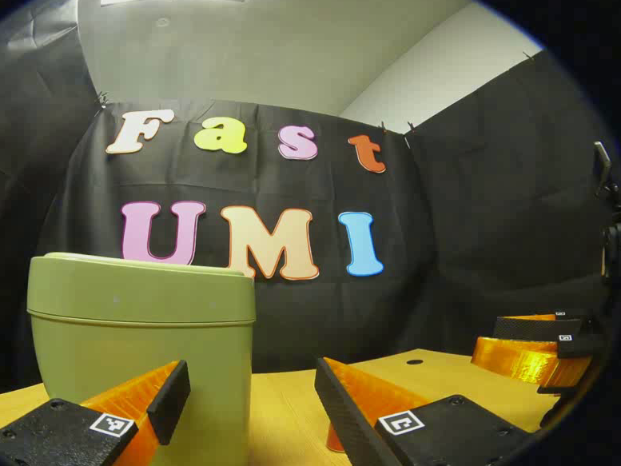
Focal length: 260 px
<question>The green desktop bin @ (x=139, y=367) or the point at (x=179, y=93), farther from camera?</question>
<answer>It would be the point at (x=179, y=93).</answer>
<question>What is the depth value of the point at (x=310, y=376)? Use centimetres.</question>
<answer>About 59.8 centimetres.</answer>
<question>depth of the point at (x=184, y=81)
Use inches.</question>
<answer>It's roughly 59.9 inches from the lens.</answer>
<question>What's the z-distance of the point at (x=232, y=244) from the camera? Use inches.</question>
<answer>31.0 inches.</answer>
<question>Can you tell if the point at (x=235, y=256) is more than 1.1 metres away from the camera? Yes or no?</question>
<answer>No</answer>
